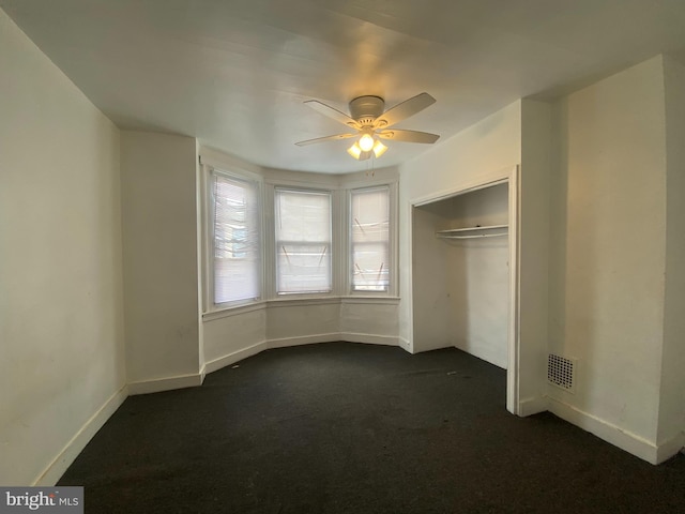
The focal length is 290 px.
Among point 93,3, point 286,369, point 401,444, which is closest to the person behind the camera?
point 93,3

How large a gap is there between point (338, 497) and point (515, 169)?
101 inches

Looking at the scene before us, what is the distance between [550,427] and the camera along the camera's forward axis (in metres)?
2.23

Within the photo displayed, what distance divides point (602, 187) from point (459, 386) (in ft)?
6.88

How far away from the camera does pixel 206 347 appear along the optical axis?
3.29m

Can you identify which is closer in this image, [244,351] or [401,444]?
[401,444]

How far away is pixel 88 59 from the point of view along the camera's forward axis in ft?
5.70

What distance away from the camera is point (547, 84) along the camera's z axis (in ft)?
6.83

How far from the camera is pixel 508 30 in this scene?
1537mm

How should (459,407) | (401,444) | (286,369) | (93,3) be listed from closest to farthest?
(93,3) → (401,444) → (459,407) → (286,369)

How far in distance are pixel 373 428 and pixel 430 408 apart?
604 mm

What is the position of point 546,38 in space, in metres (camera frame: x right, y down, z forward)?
(1.11, -1.20, 1.60)

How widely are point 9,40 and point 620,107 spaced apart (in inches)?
141

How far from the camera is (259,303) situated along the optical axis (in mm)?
3967

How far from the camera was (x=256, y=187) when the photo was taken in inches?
155

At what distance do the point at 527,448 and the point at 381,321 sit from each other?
2392 millimetres

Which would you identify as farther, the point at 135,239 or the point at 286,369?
the point at 286,369

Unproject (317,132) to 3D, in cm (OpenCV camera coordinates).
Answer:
(-24, -119, 280)

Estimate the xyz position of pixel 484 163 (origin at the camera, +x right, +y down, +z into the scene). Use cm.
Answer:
(127, -84, 262)

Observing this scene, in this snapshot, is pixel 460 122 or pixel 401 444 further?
pixel 460 122

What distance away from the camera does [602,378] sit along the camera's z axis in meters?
2.11

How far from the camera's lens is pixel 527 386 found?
239 cm

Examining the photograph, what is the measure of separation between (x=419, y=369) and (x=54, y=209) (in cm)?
346
